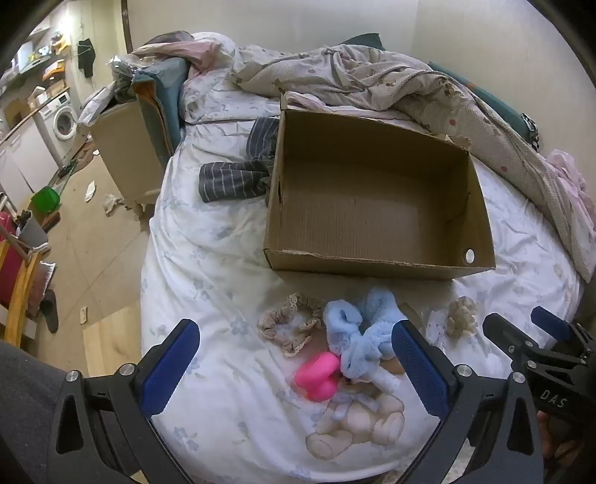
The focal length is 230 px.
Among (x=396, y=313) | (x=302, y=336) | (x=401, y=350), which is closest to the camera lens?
(x=401, y=350)

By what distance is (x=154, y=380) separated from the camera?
0.201 ft

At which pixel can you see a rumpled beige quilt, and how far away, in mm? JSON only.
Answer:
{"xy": [391, 82], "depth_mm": 549}

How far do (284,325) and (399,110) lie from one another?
2.721ft

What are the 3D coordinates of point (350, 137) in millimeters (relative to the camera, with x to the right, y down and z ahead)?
(75, -158, 279)

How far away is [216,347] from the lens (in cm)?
22.8

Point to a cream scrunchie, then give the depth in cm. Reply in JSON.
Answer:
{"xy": [462, 317], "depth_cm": 23.4}

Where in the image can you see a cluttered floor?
(89, 231)

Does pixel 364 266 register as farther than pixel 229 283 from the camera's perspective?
No

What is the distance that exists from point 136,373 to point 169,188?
1.294ft

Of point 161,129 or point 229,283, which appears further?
point 161,129

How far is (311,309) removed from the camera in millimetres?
259

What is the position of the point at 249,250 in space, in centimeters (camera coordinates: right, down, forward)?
(-6.2, -0.4, 30.0)

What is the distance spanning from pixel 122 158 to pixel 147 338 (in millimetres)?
788

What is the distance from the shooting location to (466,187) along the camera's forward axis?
262 millimetres

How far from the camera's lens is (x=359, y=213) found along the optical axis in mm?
321

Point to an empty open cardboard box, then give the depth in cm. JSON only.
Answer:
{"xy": [373, 209], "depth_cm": 32.4}

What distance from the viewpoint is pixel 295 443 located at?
0.560 feet

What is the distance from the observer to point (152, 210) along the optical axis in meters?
0.969

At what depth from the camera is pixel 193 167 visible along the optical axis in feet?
1.351

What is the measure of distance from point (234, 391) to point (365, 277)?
0.687 feet

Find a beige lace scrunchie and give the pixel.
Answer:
(287, 328)
